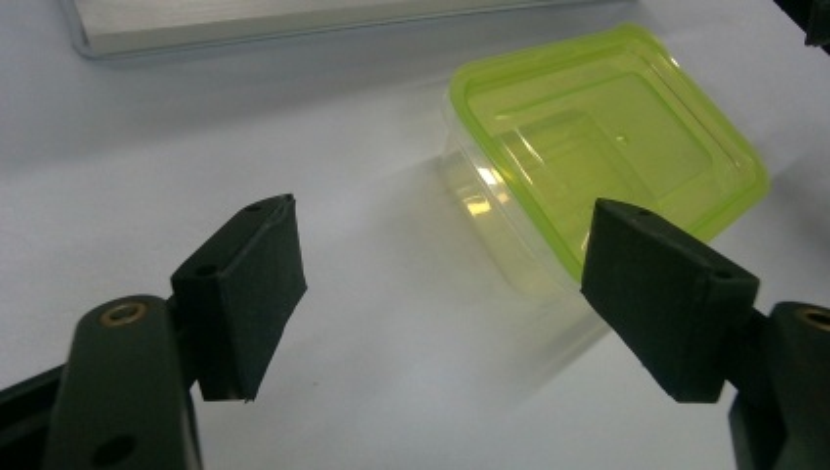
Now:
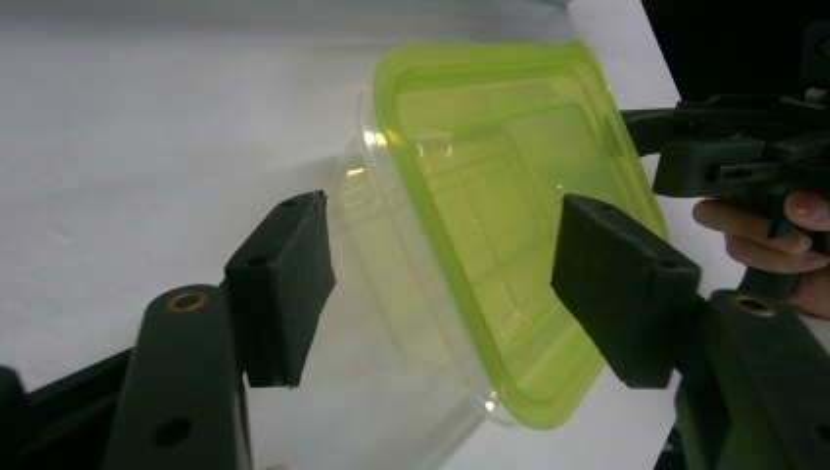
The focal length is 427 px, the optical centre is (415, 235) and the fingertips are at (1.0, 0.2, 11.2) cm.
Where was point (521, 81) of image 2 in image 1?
[576, 67]
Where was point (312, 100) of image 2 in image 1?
[416, 122]
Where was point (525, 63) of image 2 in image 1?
[574, 53]
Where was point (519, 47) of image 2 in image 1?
[566, 43]
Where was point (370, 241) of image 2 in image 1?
[477, 208]
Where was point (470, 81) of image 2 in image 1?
[528, 78]
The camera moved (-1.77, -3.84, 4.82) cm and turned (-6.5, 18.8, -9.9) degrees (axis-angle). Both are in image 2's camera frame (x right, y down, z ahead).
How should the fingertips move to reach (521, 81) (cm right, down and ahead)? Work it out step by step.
In image 1: (576, 67)
Lens distortion: small
With the camera's turn undone = (576, 67) rotated by (6.5, -18.8, 9.9) degrees = (462, 42)
Disparity in x = 462 - 521 = -59 px
Pixels from centre = 462 - 415 = 47 px
Depth = (focal length * move right - pixels from centre * move ahead) / disparity = (427 * (-1.77) - 47 * 4.82) / (-59) = (-755.79 - 226.54) / (-59) = -982.33 / (-59) = 16.6 cm
Right of the camera = (x - centre x) * depth / focal length = (521 - 415) * 16.6 / 427 = 4.1 cm
Down from the camera = (y - centre y) * depth / focal length = (81 - 235) * 16.6 / 427 = -6.0 cm
From the fingertips = (right, down, depth) - fingertips = (4.1, -6.0, 16.6) - (1.0, 0.2, 11.2) = (3.1, -6.2, 5.4) cm
If I closed now, would that point be between the fingertips? no
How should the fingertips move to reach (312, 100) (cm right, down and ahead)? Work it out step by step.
In image 1: (416, 122)
Lens distortion: small
With the camera's turn undone = (416, 122) rotated by (6.5, -18.8, 9.9) degrees = (295, 50)
Disparity in y = 50 - 100 = -50 px
Pixels from centre = 50 - 235 = -185 px
Depth = (focal length * move down - pixels from centre * move ahead) / disparity = (427 * (-3.84) - (-185) * 4.82) / (-50) = (-1639.68 - (-891.7)) / (-50) = -747.98 / (-50) = 15.0 cm
Right of the camera = (x - centre x) * depth / focal length = (312 - 415) * 15.0 / 427 = -3.6 cm
Down from the camera = (y - centre y) * depth / focal length = (100 - 235) * 15.0 / 427 = -4.7 cm
From the fingertips = (right, down, depth) - fingertips = (-3.6, -4.7, 15.0) - (1.0, 0.2, 11.2) = (-4.6, -4.9, 3.8) cm
If I closed now, would that point be between the fingertips? no
